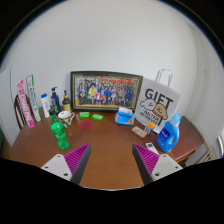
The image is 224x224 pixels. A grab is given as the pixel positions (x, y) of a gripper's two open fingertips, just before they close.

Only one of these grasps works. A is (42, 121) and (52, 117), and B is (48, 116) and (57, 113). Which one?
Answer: B

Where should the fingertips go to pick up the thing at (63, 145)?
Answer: [[48, 116], [57, 114]]

